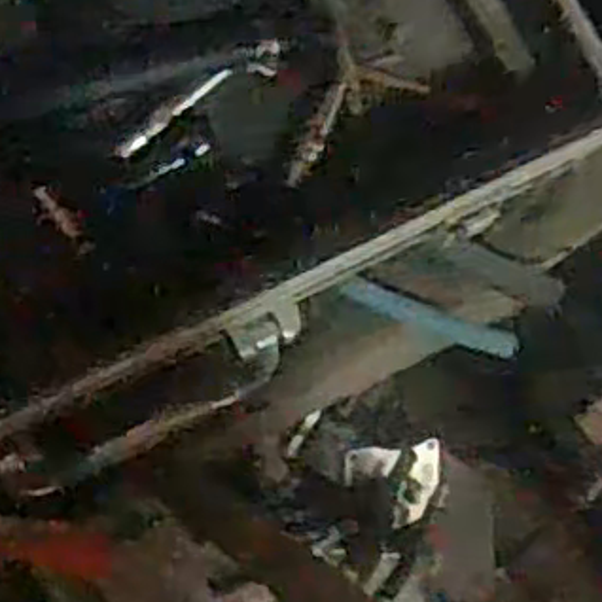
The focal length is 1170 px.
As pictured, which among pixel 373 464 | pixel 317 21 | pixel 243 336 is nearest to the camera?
pixel 243 336

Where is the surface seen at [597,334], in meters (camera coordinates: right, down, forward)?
(0.308, 0.035, 1.272)

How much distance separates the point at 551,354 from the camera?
126.7cm

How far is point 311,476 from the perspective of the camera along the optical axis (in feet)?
4.018

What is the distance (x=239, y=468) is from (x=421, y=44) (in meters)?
0.770

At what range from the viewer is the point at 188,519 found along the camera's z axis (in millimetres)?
1223

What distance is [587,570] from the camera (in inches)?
50.12

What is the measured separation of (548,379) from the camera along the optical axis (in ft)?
4.170

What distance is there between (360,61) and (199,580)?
0.830m

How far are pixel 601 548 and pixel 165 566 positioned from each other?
45.8 cm

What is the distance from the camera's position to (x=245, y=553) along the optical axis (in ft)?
4.024

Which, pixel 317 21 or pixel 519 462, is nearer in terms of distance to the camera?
pixel 317 21

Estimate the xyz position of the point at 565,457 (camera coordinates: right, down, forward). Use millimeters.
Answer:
(276, 165, 1275)

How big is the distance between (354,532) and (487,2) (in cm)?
81.7

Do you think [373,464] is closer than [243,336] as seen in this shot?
No

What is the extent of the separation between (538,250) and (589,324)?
2.455ft

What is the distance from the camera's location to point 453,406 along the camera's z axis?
125.0cm

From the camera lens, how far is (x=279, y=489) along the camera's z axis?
1224mm

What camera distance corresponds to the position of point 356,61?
1.664ft

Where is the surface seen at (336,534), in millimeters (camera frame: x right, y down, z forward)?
(35, 244, 1232)

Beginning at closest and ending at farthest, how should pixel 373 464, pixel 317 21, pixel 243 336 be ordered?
pixel 243 336 → pixel 317 21 → pixel 373 464

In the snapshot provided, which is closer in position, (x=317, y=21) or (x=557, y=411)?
(x=317, y=21)

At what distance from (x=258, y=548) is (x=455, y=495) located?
0.216 metres
